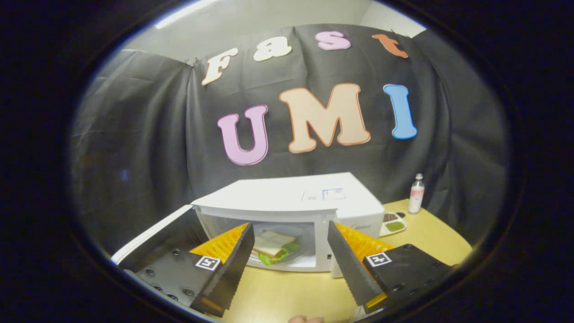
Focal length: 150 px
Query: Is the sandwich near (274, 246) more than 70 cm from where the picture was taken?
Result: no
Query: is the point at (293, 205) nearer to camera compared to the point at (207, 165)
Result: yes
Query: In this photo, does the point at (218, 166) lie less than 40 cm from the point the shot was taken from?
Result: no
